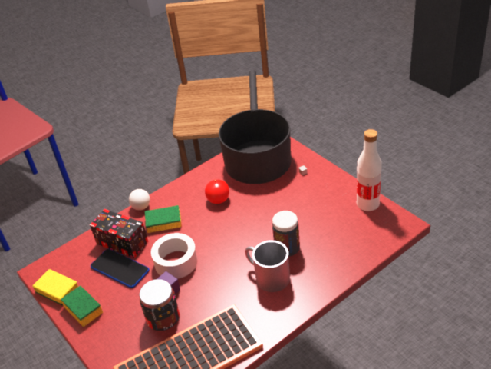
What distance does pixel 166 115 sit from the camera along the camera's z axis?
3638 mm

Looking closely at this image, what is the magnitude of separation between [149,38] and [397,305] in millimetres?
2620

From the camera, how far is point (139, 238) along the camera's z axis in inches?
64.51

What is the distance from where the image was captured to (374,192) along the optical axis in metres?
1.646

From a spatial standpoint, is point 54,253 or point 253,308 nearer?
point 253,308

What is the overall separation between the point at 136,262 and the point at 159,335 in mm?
230

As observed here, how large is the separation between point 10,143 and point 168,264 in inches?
60.47

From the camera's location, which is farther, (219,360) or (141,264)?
(141,264)

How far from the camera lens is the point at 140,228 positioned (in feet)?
5.358

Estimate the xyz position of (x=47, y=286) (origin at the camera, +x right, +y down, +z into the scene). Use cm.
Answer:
(-47.9, 24.6, 156.6)

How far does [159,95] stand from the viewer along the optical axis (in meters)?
3.797

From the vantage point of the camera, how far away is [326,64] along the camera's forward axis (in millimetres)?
3874

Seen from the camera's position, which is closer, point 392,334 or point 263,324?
point 263,324

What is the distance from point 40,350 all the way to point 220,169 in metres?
1.203

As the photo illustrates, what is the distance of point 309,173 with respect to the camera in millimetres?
1820

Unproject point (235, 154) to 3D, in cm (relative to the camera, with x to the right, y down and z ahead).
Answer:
(-2.6, -8.0, 175.3)

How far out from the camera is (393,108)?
3.483 meters
